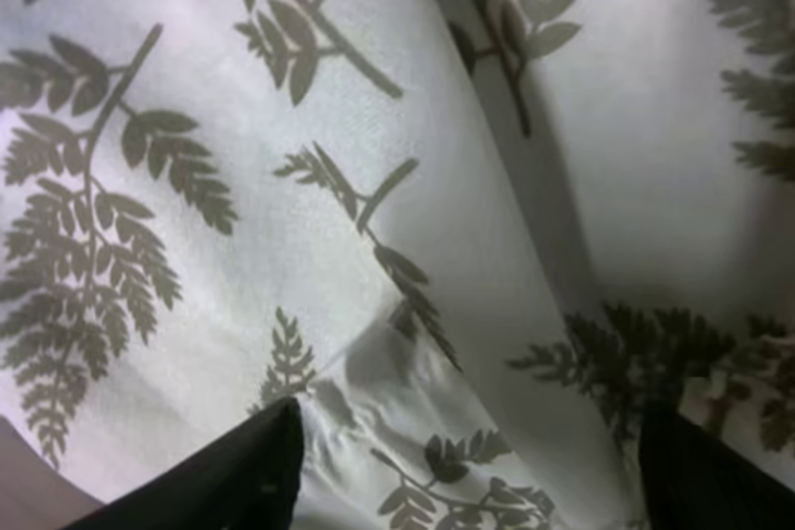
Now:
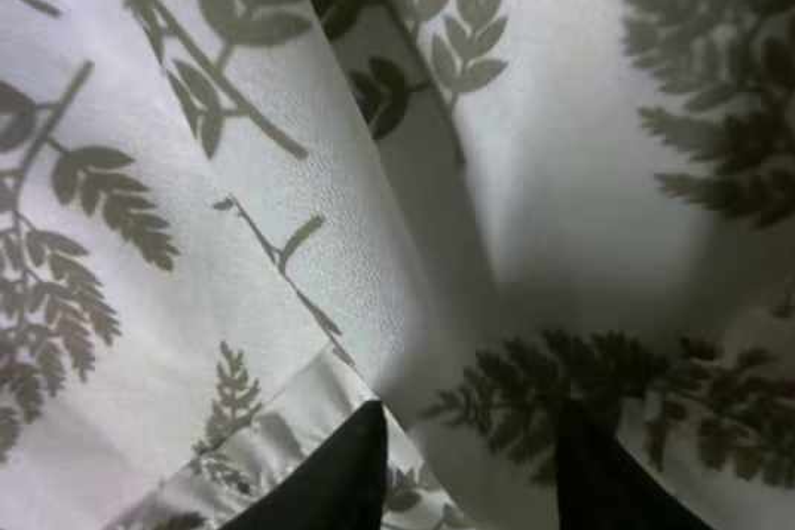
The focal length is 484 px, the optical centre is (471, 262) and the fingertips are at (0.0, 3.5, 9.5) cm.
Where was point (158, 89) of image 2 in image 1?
[226, 50]
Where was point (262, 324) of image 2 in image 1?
[317, 292]
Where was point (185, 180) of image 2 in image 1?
[246, 146]
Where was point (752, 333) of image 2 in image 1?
out of view
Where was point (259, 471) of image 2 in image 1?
[311, 436]
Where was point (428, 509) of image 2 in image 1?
[476, 482]
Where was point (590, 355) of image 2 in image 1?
[653, 331]
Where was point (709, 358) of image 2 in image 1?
[781, 336]
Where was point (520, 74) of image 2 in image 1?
[595, 37]
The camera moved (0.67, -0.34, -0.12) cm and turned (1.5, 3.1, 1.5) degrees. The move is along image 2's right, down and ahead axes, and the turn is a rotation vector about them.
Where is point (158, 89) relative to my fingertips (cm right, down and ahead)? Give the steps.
Same point in image 1: (226, 50)
Lens distortion: small
Without the rotation = (226, 50) rotated by (-1.5, -3.1, -1.5) degrees = (190, 66)
Parallax in x = 190 - 158 = 32 px
Pixels from centre = 190 - 471 = -281 px
Depth = (focal length * move right - pixels from centre * move ahead) / parallax = (484 * 0.67 - (-281) * (-0.12)) / 32 = (324.28 - 33.72) / 32 = 290.56 / 32 = 9.1 cm
Right of the camera = (x - centre x) * depth / focal length = (158 - 471) * 9.1 / 484 = -5.9 cm
Down from the camera = (y - centre y) * depth / focal length = (89 - 262) * 9.1 / 484 = -3.3 cm
From the fingertips = (right, down, depth) - fingertips = (-5.9, -3.3, 9.1) - (0.0, 3.5, 9.5) = (-5.9, -6.8, -0.4) cm
Between the fingers? no
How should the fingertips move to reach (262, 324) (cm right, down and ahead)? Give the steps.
Same point in image 1: (317, 292)
Lens distortion: small
Without the rotation = (317, 292) rotated by (-1.5, -3.1, -1.5) degrees = (288, 310)
Parallax in x = 288 - 262 = 26 px
Pixels from centre = 288 - 471 = -183 px
Depth = (focal length * move right - pixels from centre * move ahead) / parallax = (484 * 0.67 - (-183) * (-0.12)) / 26 = (324.28 - 21.96) / 26 = 302.32 / 26 = 11.6 cm
Right of the camera = (x - centre x) * depth / focal length = (262 - 471) * 11.6 / 484 = -5.0 cm
Down from the camera = (y - centre y) * depth / focal length = (324 - 262) * 11.6 / 484 = 1.5 cm
From the fingertips = (right, down, depth) - fingertips = (-5.0, 1.5, 11.6) - (0.0, 3.5, 9.5) = (-5.0, -2.0, 2.1) cm
Between the fingers? no
